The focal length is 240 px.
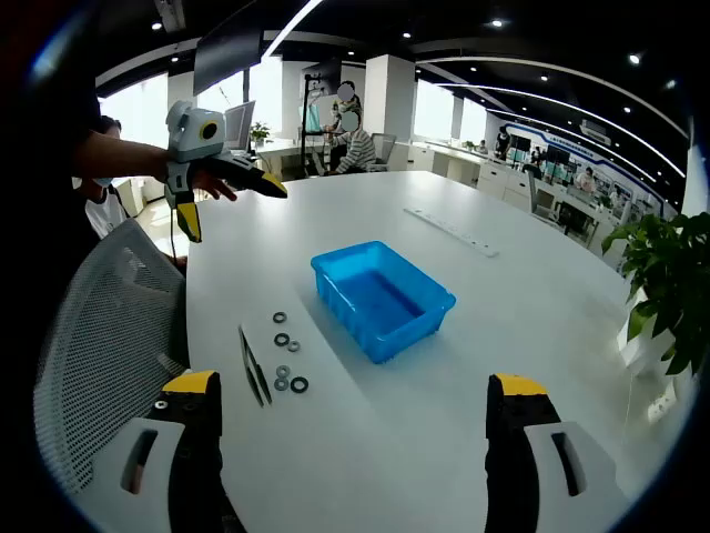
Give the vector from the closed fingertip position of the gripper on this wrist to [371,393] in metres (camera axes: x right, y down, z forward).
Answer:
(0.011, 0.063, 0.093)

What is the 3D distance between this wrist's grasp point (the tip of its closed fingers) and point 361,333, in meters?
0.125

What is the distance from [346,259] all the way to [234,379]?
0.748 feet

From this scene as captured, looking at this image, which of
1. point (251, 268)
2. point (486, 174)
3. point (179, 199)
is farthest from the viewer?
point (486, 174)

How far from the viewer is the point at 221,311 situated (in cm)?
29.5

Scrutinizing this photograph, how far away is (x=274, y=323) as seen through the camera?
0.288m

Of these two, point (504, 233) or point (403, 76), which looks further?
point (403, 76)

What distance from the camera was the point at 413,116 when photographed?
3.953m

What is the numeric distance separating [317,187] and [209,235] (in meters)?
0.452

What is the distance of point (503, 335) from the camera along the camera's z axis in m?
0.281

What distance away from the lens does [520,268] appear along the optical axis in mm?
435

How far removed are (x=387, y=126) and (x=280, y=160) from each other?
2.272 metres

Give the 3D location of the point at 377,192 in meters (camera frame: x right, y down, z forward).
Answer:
(0.074, -0.276, 0.779)

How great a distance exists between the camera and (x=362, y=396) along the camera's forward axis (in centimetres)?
21.5

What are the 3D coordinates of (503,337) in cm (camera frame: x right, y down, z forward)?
(21.0, 9.2, 28.0)

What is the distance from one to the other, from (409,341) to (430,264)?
20.3cm

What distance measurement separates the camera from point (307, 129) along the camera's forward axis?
1.787m

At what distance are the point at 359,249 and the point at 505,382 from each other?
0.294 meters

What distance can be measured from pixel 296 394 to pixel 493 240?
0.566 m

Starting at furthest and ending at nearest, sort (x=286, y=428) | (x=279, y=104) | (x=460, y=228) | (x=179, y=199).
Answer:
(x=279, y=104) > (x=460, y=228) > (x=179, y=199) > (x=286, y=428)

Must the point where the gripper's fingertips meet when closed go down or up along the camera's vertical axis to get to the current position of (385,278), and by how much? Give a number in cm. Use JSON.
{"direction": "up", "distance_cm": 5.3}

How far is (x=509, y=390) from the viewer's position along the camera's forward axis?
0.255ft

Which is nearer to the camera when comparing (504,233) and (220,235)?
(220,235)

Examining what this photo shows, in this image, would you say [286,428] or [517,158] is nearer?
[286,428]

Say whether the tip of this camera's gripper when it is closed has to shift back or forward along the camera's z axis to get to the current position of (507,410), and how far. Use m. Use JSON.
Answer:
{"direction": "back", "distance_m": 0.060}

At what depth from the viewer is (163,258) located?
309 mm

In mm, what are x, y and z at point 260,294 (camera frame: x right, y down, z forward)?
(-144, 34, 331)
